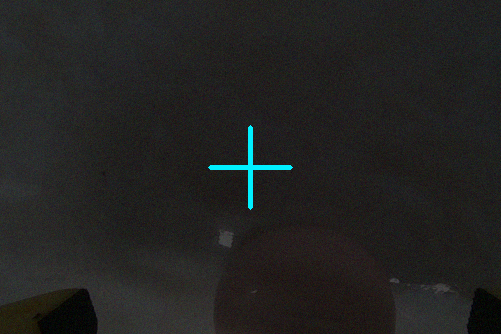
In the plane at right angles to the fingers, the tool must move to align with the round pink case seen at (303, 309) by 0.6cm to the right and 1.2cm down.
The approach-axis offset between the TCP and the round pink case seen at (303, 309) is 1.1cm.
